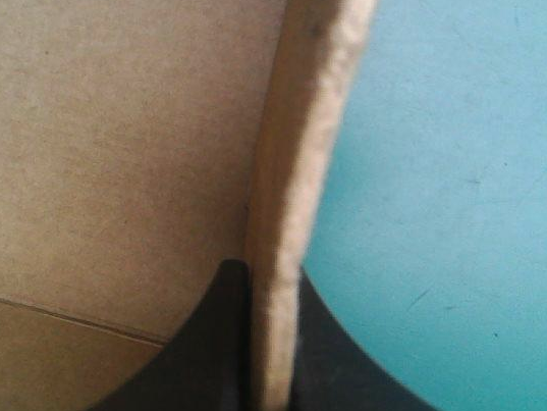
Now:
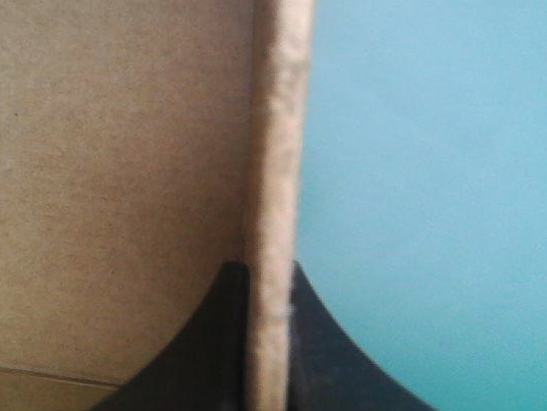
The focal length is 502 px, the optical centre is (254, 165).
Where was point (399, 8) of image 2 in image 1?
out of view
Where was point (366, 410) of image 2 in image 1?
on the gripper
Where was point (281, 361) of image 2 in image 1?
moved
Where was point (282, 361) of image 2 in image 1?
moved
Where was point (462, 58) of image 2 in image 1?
out of view
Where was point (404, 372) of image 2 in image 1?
out of view
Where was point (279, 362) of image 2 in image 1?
moved
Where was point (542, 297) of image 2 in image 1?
out of view
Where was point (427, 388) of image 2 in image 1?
out of view
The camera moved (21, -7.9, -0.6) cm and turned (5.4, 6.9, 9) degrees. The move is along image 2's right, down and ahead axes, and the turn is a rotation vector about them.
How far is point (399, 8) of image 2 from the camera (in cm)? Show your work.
Match in image 1: out of view, so can't triangulate
Depth by eye ≈ 22.7 cm
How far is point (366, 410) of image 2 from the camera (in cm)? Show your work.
Match in image 1: it moves with the camera, so can't triangulate
Depth by eye ≈ 6.5 cm
